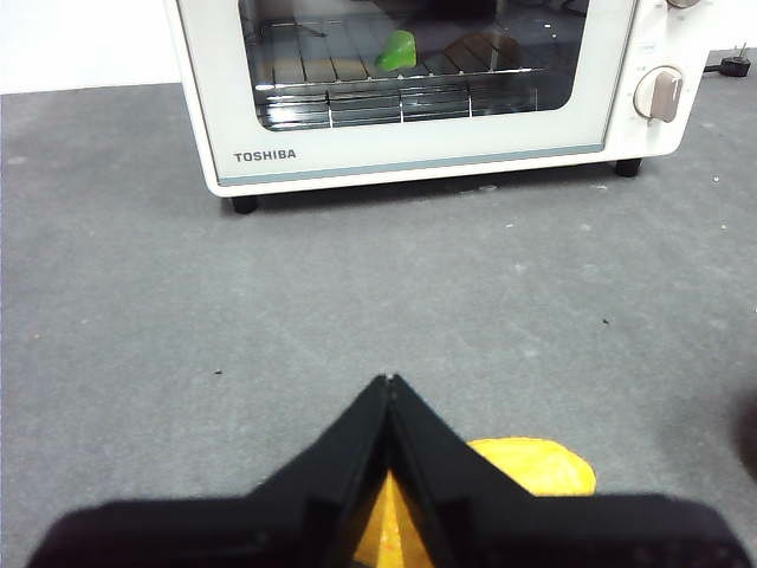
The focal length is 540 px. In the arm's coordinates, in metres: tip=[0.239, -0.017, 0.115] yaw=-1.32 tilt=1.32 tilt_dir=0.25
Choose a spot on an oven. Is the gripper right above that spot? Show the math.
Oven: pixel (453, 88)
Going straight down, the gripper lands: below the image
Offset right in the image ≈ 0.046 m
Offset up in the image ≈ 0.300 m
Image right, in the arm's axes = (cos(yaw), sin(yaw)) = (cos(-1.32), sin(-1.32)) = (0.248, -0.969)
Image up, in the arm's axes = (-sin(yaw), cos(yaw)) = (0.969, 0.248)
Move = offset right * image right + offset up * image up = 0.046 * (0.248, -0.969) + 0.300 * (0.969, 0.248) = (0.302, 0.030) m
New position = tip + move = (0.239, -0.017) + (0.302, 0.030) = (0.541, 0.013) m
Distance to move = sqrt(0.302^2 + 0.030^2) = 0.303 m
Lined up (within 0.02 m)? 0.303 >= 0.02, so no
